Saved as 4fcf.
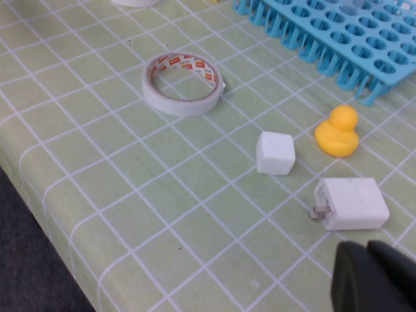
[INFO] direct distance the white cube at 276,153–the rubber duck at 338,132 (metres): 0.086
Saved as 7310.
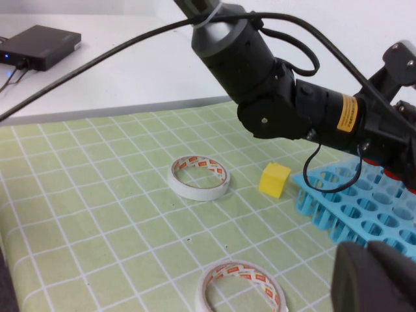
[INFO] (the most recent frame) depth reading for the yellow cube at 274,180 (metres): 0.588
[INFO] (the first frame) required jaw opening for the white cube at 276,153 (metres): 0.041
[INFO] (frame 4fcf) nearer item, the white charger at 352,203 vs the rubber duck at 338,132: white charger
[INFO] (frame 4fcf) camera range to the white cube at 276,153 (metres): 0.398
